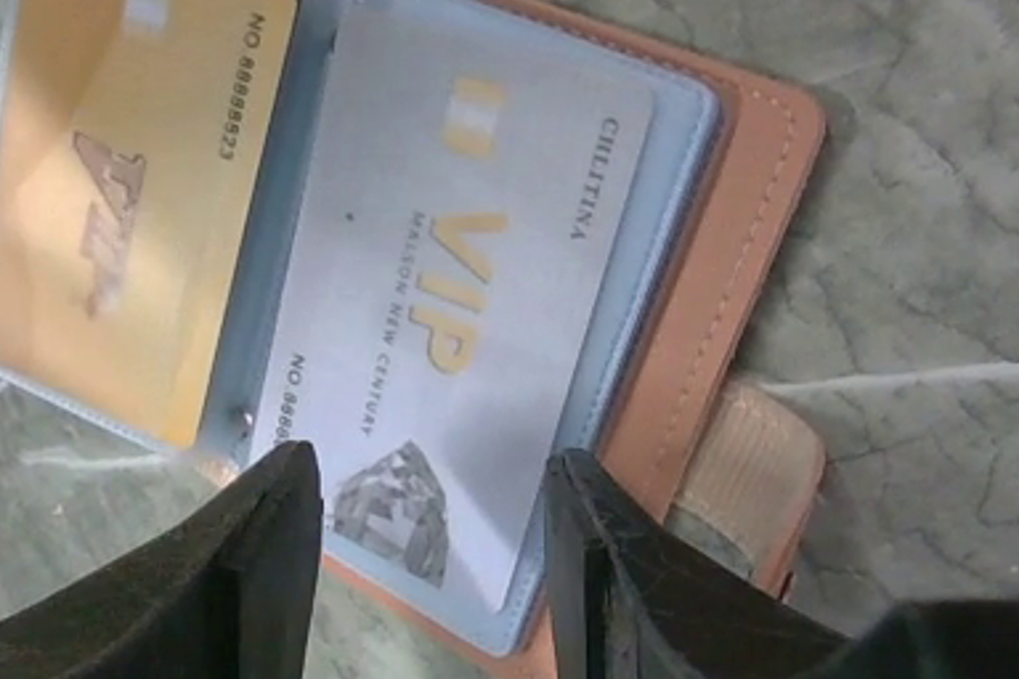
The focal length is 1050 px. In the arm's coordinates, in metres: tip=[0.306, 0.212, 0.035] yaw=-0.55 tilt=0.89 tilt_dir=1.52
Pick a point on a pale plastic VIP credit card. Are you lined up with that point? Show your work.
Pale plastic VIP credit card: at (476, 279)
Where the gripper would land if lowered straight down: (499, 435)
Error right in the picture ≈ -0.003 m
Error up in the picture ≈ 0.024 m
Picture right, in the arm's axes = (cos(yaw), sin(yaw)) = (cos(-0.55), sin(-0.55)) = (0.853, -0.523)
Picture up, in the arm's axes = (-sin(yaw), cos(yaw)) = (0.523, 0.853)
Move = error right × picture right + error up × picture up = -0.003 × (0.853, -0.523) + 0.024 × (0.523, 0.853) = (0.010, 0.022) m
New position = tip + move = (0.306, 0.212) + (0.010, 0.022) = (0.316, 0.234) m
Length of the move = √(0.010² + 0.022²) = 0.024 m
Lined up (within 0.02 m)? 0.024 ≥ 0.02, so no
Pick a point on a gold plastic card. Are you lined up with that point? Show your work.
Gold plastic card: at (126, 213)
Where the gripper would land if lowered straight down: (499, 435)
Error right in the picture ≈ -0.072 m
Error up in the picture ≈ 0.033 m
Picture right, in the arm's axes = (cos(yaw), sin(yaw)) = (cos(-0.55), sin(-0.55)) = (0.853, -0.523)
Picture up, in the arm's axes = (-sin(yaw), cos(yaw)) = (0.523, 0.853)
Move = error right × picture right + error up × picture up = -0.072 × (0.853, -0.523) + 0.033 × (0.523, 0.853) = (-0.044, 0.066) m
New position = tip + move = (0.306, 0.212) + (-0.044, 0.066) = (0.262, 0.278) m
Length of the move = √((-0.044)² + 0.066²) = 0.079 m
Lined up (within 0.02 m)? 0.079 ≥ 0.02, so no
